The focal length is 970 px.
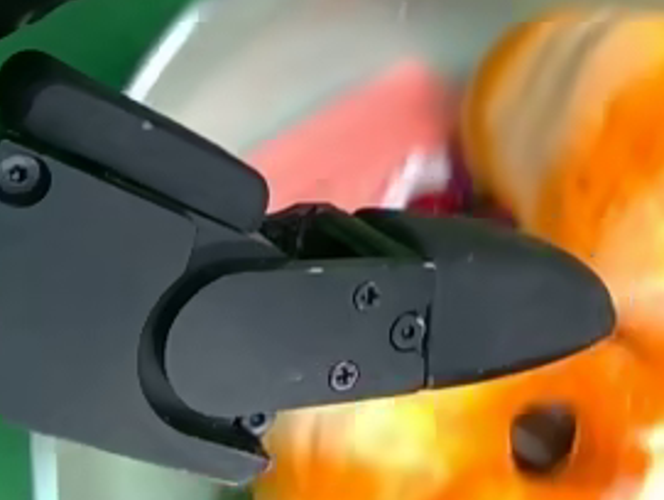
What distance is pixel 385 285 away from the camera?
4.28 inches

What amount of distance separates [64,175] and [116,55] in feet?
0.531

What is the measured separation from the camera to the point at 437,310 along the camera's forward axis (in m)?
0.114

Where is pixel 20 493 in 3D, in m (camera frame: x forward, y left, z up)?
(0.241, 0.072, -0.056)

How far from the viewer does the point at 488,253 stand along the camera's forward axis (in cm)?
11.6

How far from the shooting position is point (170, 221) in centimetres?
9.7

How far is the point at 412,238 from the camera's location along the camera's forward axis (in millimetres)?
115

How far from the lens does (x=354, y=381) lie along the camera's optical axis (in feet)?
0.367

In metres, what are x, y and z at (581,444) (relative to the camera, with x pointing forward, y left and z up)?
(0.201, -0.052, -0.041)

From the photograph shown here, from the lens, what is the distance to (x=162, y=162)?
0.099 meters

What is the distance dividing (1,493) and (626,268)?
15.3 centimetres

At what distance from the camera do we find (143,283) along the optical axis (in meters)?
0.096

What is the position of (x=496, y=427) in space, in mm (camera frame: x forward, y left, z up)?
(199, -34, -36)

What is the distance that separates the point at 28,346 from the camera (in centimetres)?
9.3
